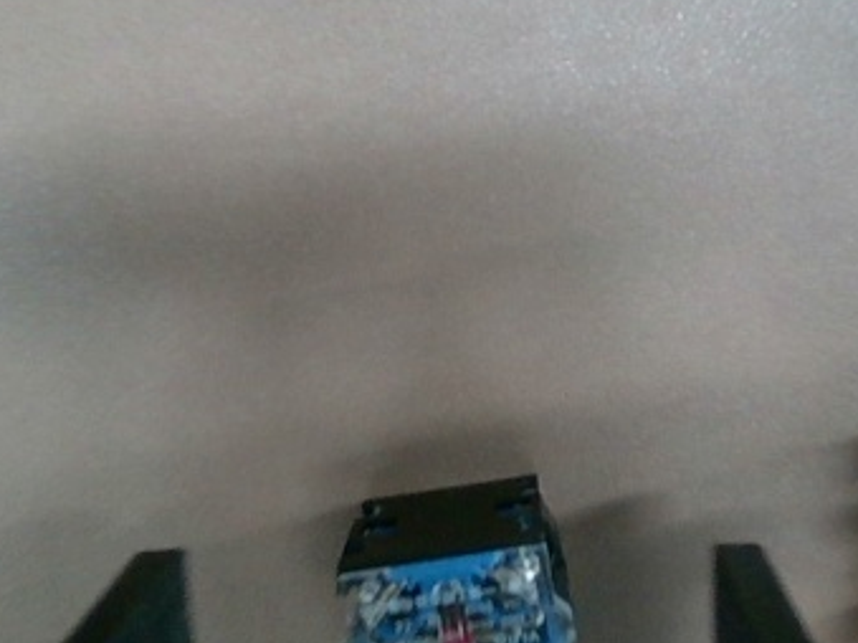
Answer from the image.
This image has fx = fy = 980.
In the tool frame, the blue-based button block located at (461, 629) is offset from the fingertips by 0.3 centimetres right, 0.1 centimetres down and 1.7 centimetres back.
